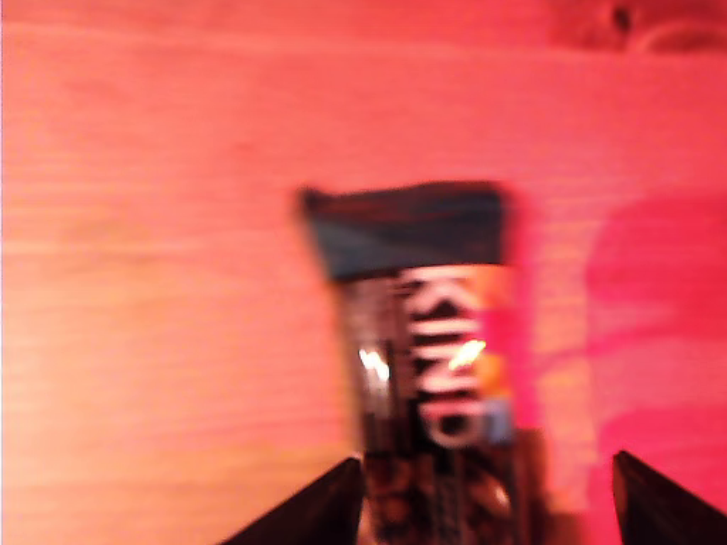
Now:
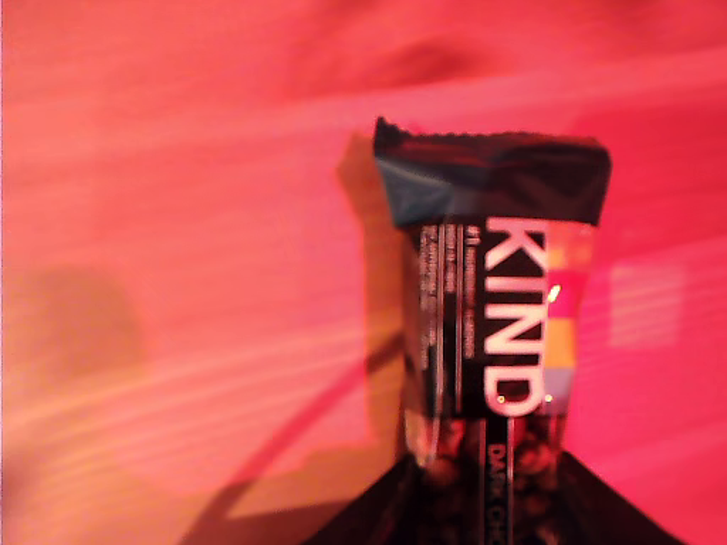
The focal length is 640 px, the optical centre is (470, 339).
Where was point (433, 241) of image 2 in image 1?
moved
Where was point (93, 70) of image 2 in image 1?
[670, 194]
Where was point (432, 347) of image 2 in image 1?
moved
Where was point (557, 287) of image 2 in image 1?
moved
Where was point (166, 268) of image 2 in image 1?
[689, 355]
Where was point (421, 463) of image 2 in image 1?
on the gripper
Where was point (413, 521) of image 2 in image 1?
on the gripper
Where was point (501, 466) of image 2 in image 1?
moved
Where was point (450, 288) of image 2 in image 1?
moved
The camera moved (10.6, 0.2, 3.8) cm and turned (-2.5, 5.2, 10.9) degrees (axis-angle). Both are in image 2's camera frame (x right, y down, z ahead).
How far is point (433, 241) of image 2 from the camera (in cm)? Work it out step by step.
Same point in image 1: it moved, so can't triangulate
Estimated depth ~ 12.2 cm
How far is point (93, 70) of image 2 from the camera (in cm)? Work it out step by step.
Same point in image 1: (670, 194)
Lens distortion: small
Corrected for the turn = (670, 194) rotated by (2.5, -5.2, -10.9) degrees = (577, 138)
Disparity in x = 577 - 93 = 484 px
Pixels from centre = 577 - 470 = 107 px
Depth = (focal length * move right - pixels from centre * move ahead) / disparity = (640 * 10.6 - 107 * 3.8) / 484 = (6784 - 406.6) / 484 = 6377.4 / 484 = 13.2 cm
